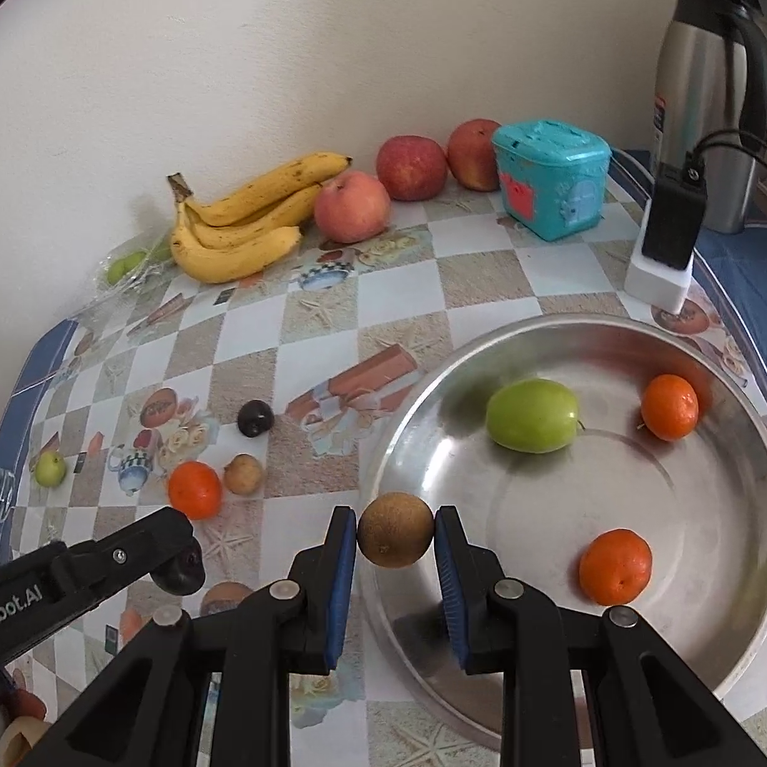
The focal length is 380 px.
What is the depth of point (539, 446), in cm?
18.4
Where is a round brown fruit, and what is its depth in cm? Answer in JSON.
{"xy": [397, 521], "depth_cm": 12.0}
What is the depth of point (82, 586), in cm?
6.7
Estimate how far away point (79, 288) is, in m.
0.486
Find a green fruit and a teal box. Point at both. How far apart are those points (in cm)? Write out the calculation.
Green fruit: pixel (536, 414), depth: about 18.0 cm
Teal box: pixel (553, 166), depth: about 21.1 cm
Difference in the image plane: about 18.3 cm
Depth difference = 21.1 - 18.0 = 3.1 cm
Total distance = sqrt(difference in the image plane^2 + depth difference^2) = sqrt(18.3^2 + 3.1^2) = 18.6 cm
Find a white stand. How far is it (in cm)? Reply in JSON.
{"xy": [658, 284], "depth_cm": 21.0}
